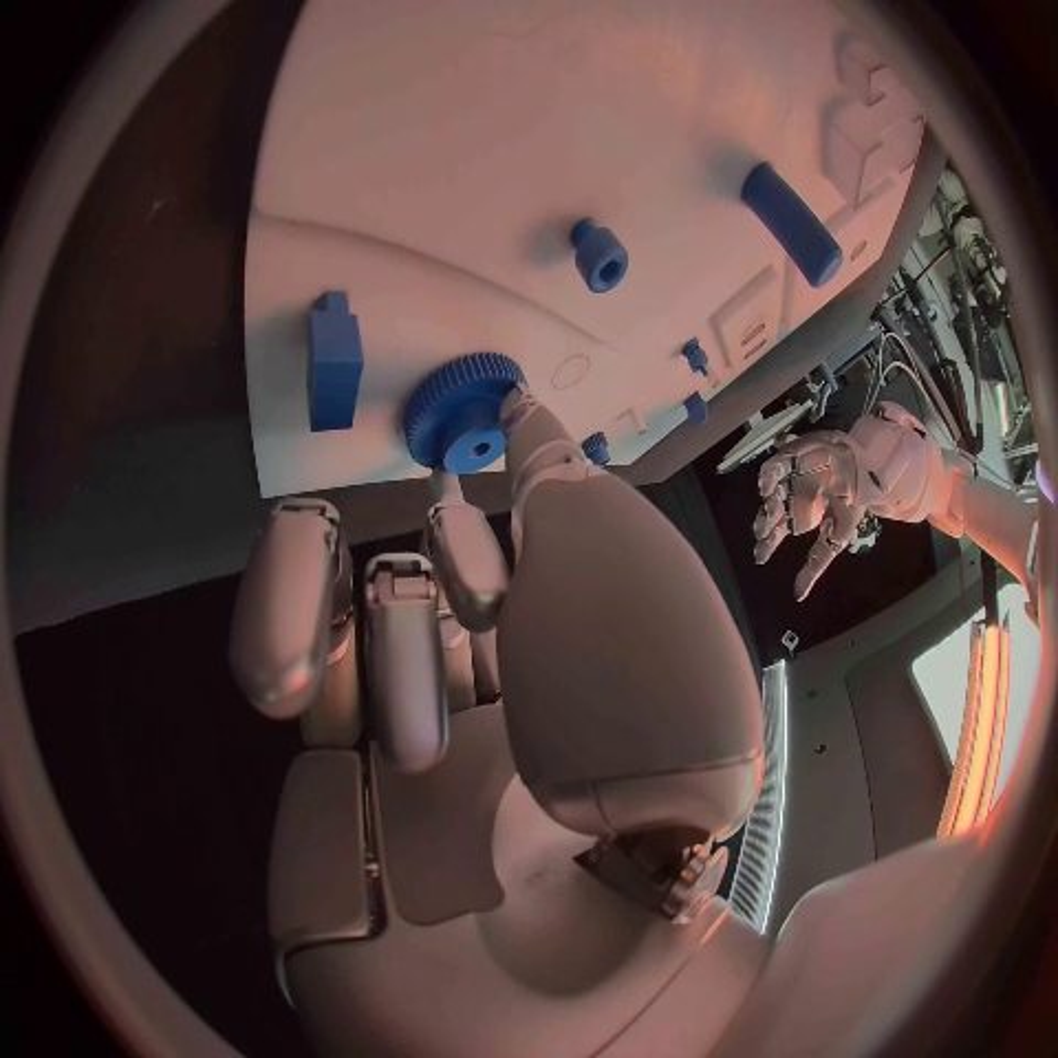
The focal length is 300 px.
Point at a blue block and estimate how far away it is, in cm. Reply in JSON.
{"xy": [336, 360], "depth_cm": 5.5}
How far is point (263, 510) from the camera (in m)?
0.120
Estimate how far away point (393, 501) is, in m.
0.185
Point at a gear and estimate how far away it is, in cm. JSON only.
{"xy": [463, 411], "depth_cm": 11.1}
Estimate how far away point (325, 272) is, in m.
0.054
